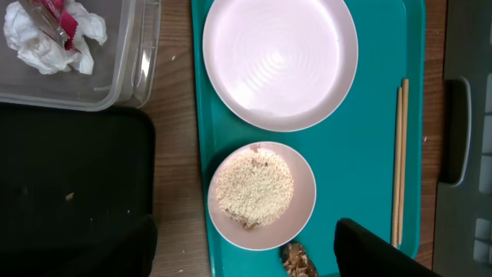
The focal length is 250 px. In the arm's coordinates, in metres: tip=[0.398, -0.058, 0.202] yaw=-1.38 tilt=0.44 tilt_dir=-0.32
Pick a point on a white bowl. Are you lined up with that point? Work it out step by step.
White bowl: at (264, 238)
Going straight down, the gripper lands at: (206, 155)
Gap right in the picture: about 0.064 m
Gap up in the picture: about -0.095 m
Picture right, in the arm's axes = (cos(yaw), sin(yaw)) = (cos(-1.38), sin(-1.38)) = (0.190, -0.982)
Picture up, in the arm's axes = (-sin(yaw), cos(yaw)) = (0.982, 0.190)
Move = gap right * picture right + gap up * picture up = 0.064 * (0.190, -0.982) + (-0.095) * (0.982, 0.190) = (-0.081, -0.081) m
Target = tip + move = (0.398, -0.058) + (-0.081, -0.081) = (0.317, -0.139) m
Length of the move = sqrt((-0.081)^2 + (-0.081)^2) = 0.115 m
Lined up (within 0.02 m)? 0.115 >= 0.02, so no
